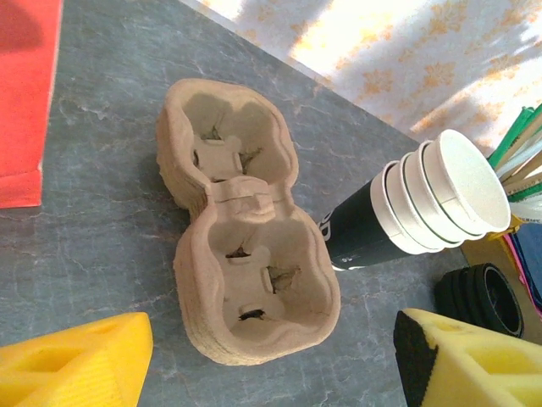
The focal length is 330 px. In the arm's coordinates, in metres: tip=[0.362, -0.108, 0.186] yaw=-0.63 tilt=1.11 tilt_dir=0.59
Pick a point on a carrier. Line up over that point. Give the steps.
Carrier: at (246, 254)
Spot straight below the gripper: (124, 371)
Offset right in the picture: about 0.068 m
Offset up in the picture: about 0.085 m
Picture right, in the arm's axes = (cos(yaw), sin(yaw)) = (cos(-0.63), sin(-0.63)) = (0.808, -0.589)
Picture up, in the arm's axes = (-sin(yaw), cos(yaw)) = (0.589, 0.808)
Move = offset right * picture right + offset up * picture up = 0.068 * (0.808, -0.589) + 0.085 * (0.589, 0.808) = (0.105, 0.029) m
Goal = tip + move = (0.362, -0.108) + (0.105, 0.029) = (0.467, -0.079) m
Length of the move = sqrt(0.105^2 + 0.029^2) = 0.109 m
Already lined up (within 0.02 m)? 0.109 >= 0.02, so no
